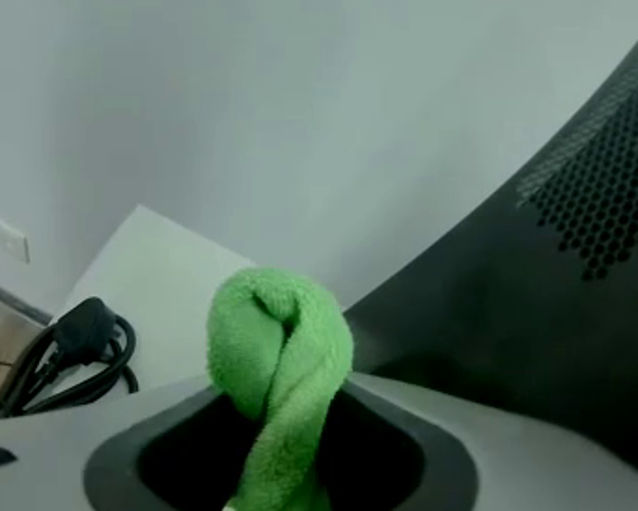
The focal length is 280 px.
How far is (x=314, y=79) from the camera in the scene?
0.876 feet

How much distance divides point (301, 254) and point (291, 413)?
1.111ft

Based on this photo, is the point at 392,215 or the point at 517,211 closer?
the point at 517,211

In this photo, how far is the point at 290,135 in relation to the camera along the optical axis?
1.002 ft

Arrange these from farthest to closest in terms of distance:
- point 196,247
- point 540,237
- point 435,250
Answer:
1. point 196,247
2. point 435,250
3. point 540,237

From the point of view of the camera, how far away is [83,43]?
206mm

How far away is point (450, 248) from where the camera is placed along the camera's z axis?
0.132 m

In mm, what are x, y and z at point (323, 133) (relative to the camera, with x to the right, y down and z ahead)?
(7, -140, 306)

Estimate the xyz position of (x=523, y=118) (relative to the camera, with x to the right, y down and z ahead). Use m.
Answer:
(0.257, -0.164, 0.292)

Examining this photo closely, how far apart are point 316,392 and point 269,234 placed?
1.060ft

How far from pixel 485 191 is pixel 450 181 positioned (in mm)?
58

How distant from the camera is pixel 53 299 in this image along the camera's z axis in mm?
506

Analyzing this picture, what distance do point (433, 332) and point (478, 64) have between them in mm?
309

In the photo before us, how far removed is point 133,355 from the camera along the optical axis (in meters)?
0.164

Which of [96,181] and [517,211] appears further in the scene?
[96,181]

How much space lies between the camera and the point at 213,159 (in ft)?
1.043

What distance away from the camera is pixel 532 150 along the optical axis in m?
0.317
